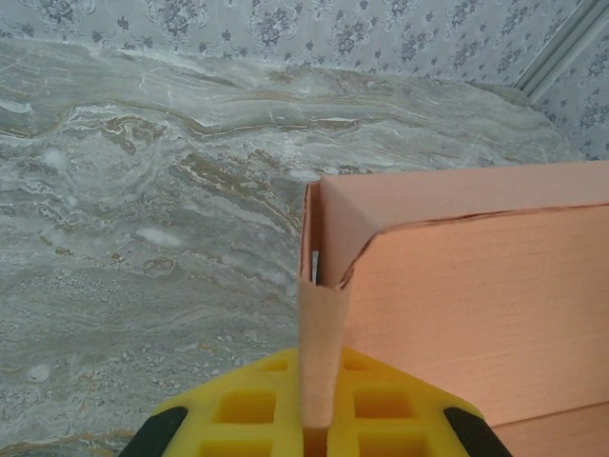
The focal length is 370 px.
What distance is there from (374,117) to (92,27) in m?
0.339

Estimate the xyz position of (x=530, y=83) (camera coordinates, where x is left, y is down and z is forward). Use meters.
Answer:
(-0.435, -0.286, 0.726)

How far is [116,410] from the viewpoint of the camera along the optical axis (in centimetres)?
21.4

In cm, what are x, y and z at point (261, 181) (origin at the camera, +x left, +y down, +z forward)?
(4.6, -4.5, 35.6)

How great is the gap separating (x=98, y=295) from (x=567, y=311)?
10.20 inches

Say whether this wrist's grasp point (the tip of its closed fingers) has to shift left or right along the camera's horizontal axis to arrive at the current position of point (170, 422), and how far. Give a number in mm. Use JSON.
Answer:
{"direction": "left", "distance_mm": 23}

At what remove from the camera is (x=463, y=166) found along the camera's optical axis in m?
0.483

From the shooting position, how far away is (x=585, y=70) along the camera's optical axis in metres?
0.662

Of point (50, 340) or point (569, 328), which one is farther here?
point (50, 340)

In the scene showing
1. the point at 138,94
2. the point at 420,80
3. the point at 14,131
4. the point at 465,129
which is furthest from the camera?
the point at 420,80

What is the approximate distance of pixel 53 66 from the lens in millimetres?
360

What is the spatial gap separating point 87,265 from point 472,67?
0.673 meters

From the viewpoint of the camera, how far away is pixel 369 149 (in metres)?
0.439

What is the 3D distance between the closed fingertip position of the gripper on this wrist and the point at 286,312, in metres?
0.194

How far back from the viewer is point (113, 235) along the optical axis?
0.909 feet

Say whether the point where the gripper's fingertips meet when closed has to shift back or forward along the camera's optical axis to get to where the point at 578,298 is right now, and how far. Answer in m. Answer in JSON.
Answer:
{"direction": "forward", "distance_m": 0.019}

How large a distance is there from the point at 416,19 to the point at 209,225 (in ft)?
1.460

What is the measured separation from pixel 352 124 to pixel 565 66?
20.13 inches

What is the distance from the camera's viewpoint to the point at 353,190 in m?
0.076

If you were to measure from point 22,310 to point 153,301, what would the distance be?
0.249 feet

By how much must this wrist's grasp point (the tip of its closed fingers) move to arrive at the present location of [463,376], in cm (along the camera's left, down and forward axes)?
(-4.6, 1.0, 2.1)

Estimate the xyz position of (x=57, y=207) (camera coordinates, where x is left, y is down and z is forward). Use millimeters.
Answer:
(188, -16, 276)

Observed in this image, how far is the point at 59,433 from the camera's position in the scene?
0.200 metres

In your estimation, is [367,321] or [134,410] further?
[134,410]

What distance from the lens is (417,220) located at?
6.1cm

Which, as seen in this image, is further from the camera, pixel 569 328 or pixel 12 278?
pixel 12 278

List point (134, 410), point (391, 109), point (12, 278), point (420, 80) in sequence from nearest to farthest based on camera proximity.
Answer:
point (134, 410), point (12, 278), point (391, 109), point (420, 80)
